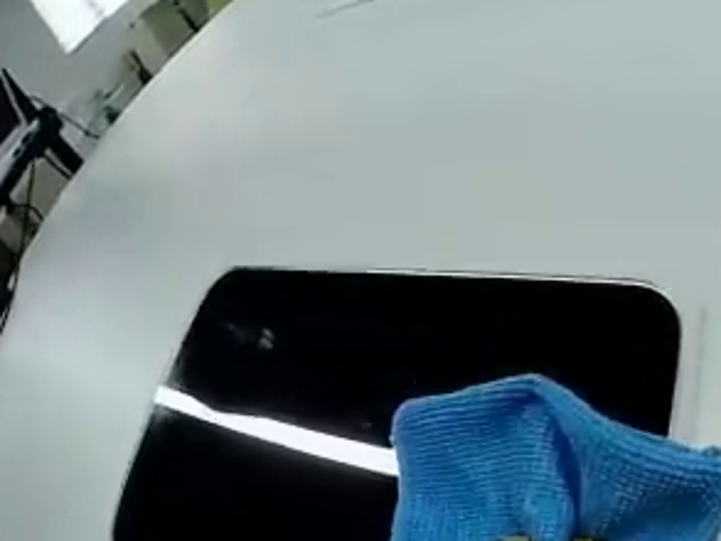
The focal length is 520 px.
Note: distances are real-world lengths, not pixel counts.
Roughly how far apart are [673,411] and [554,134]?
14.1 cm

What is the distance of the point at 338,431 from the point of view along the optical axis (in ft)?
0.57

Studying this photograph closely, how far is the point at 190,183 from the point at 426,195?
234mm

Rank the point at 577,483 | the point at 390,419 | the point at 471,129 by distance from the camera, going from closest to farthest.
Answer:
the point at 577,483, the point at 390,419, the point at 471,129

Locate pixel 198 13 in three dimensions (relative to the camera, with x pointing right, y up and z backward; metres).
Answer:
(-1.694, 2.367, -4.318)

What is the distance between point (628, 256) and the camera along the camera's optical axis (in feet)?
0.52

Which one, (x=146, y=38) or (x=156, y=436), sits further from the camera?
(x=146, y=38)

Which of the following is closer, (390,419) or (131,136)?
(390,419)

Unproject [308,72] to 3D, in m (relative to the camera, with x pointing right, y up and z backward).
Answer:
(-0.051, 0.162, -0.409)

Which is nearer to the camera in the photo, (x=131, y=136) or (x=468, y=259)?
(x=468, y=259)

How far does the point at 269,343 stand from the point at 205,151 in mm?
253

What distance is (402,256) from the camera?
21.2cm

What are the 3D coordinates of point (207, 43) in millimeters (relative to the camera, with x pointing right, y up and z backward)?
(-266, 356, -752)

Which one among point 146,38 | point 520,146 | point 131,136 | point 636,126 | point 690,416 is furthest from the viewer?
point 146,38

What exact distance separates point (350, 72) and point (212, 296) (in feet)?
0.64

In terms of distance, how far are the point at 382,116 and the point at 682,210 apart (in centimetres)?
18.6

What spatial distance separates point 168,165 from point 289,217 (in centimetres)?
23.5

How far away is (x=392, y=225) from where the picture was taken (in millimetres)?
229

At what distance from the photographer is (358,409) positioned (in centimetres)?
17.5

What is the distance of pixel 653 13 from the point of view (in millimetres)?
245

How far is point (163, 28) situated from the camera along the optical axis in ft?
14.13

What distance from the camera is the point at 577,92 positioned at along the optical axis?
0.743 ft

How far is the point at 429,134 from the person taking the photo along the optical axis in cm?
26.1
